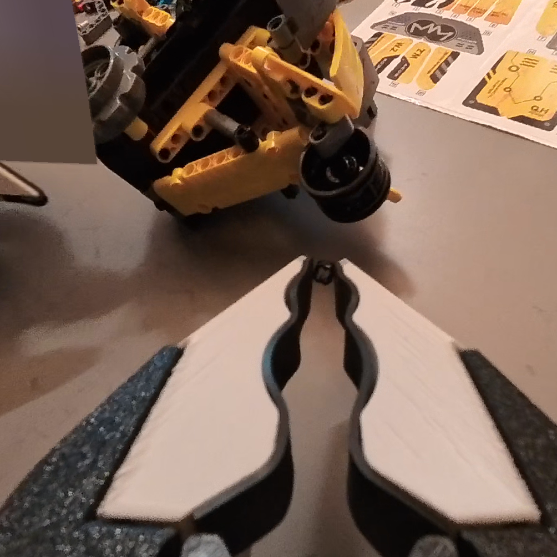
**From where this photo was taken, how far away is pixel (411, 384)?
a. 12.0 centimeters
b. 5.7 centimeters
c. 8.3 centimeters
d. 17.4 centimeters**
c. 8.3 centimeters

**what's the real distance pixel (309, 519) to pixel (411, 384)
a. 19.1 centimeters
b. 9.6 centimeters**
b. 9.6 centimeters

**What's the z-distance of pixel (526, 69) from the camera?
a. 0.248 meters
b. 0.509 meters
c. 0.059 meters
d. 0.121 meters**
a. 0.248 meters

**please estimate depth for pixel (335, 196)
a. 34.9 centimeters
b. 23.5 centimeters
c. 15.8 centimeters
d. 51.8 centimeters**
c. 15.8 centimeters

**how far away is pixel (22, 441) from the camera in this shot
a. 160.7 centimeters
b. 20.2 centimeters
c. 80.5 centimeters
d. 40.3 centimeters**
b. 20.2 centimeters

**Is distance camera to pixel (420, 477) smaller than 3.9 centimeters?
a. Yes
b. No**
b. No

